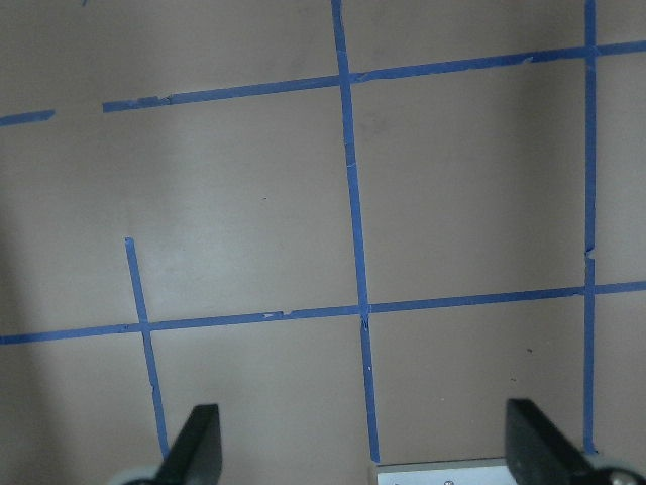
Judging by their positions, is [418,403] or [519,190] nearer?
[519,190]

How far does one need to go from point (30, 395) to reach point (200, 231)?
0.954 ft

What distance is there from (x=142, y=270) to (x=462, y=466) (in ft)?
1.382

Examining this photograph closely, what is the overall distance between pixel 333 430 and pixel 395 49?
41.8 centimetres

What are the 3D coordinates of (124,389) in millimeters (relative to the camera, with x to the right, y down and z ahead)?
(-232, 170, 543)

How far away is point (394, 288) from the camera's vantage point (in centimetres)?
50.5

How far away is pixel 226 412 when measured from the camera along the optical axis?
543 millimetres

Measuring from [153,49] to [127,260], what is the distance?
0.728 feet

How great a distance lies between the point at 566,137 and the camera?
0.467 m

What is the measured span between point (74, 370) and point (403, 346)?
0.378 metres

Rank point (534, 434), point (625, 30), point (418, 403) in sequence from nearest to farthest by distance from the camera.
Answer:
point (534, 434)
point (625, 30)
point (418, 403)

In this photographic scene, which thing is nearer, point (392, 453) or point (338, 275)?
point (338, 275)

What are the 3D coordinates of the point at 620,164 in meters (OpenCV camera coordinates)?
(0.296, -0.079, 0.469)

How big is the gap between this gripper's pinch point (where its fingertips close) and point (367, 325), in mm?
357

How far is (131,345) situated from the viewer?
532mm

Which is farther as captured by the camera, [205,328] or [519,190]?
[205,328]

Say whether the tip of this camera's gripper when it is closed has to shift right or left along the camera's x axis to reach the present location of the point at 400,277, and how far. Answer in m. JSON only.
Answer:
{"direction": "right", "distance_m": 0.069}

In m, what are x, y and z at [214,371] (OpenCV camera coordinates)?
(-0.126, 0.146, 0.533)

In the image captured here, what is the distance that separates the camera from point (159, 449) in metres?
0.556

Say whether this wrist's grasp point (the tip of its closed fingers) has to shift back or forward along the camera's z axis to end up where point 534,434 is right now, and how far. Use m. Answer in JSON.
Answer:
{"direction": "back", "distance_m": 0.037}

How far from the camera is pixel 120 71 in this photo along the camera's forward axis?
47.6 centimetres

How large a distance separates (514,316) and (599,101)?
0.762ft

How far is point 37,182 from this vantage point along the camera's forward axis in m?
0.502

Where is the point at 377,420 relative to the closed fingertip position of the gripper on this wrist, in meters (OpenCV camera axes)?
(0.047, 0.146, 0.376)

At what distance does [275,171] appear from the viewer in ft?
1.599

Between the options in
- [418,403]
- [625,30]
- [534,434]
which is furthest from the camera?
[418,403]

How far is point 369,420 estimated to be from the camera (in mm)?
536
